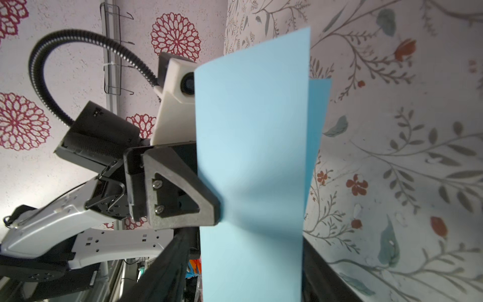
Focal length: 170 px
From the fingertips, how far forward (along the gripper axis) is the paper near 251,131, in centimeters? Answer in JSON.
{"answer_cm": 1.4}
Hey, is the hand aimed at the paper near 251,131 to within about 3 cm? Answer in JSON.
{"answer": false}
